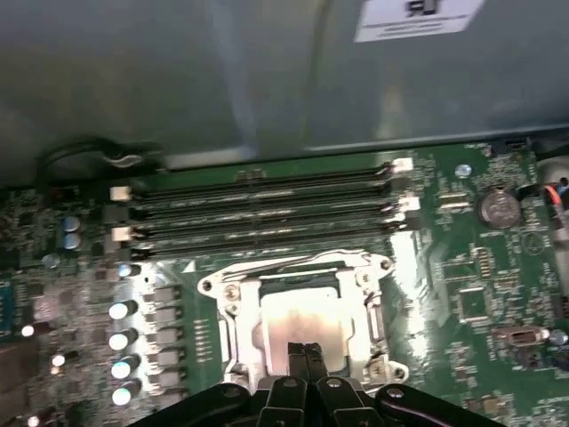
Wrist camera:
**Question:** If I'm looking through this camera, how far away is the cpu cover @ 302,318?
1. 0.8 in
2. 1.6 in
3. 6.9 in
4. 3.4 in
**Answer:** 3.

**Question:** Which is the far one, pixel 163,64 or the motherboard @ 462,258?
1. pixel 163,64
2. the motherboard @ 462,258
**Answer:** 2.

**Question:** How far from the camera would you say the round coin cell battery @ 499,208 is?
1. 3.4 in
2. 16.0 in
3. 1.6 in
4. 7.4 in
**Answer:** 4.

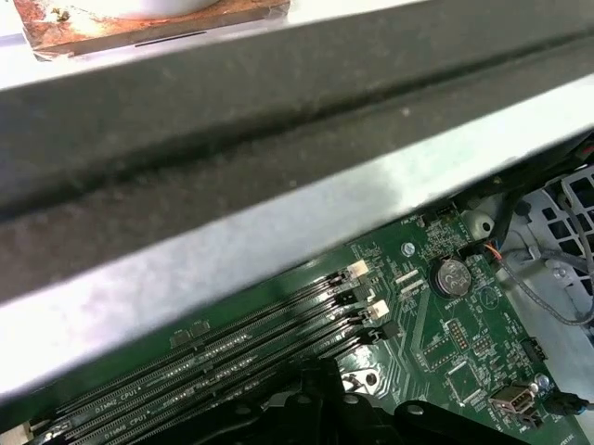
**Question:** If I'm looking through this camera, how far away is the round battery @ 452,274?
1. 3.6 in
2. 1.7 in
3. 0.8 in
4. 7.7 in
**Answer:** 4.

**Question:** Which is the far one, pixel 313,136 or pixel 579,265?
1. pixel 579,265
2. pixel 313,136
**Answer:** 1.

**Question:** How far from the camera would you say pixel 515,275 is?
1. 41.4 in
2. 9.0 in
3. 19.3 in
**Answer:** 2.

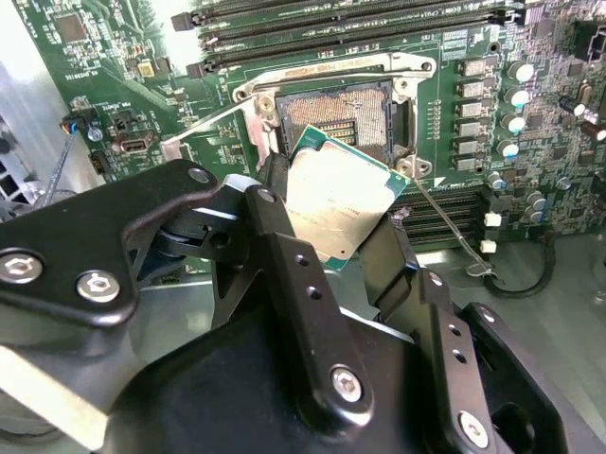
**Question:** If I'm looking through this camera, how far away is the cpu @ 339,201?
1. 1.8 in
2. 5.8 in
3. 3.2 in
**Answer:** 2.

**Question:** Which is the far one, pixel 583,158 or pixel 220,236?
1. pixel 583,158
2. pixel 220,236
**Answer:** 1.

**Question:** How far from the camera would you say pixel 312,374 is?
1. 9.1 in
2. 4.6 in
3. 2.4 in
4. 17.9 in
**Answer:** 3.

